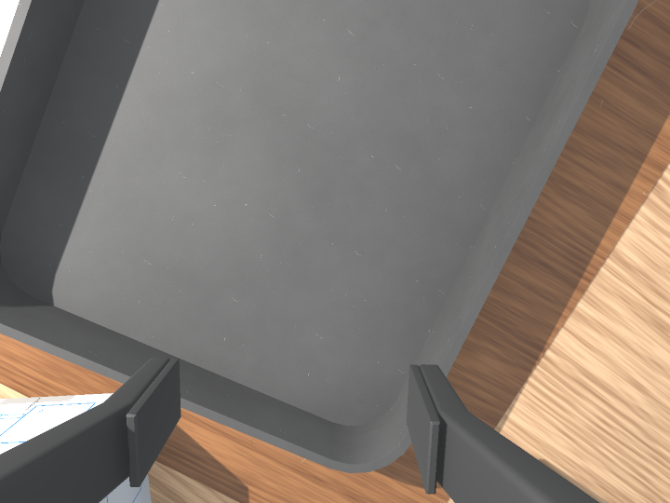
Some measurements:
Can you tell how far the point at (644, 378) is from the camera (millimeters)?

about 302 mm

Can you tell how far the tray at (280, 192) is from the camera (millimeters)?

about 278 mm

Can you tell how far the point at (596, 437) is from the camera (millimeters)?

about 307 mm

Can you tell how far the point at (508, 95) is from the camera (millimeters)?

about 271 mm

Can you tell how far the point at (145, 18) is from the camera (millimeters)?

about 262 mm

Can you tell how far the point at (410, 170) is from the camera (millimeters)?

about 277 mm

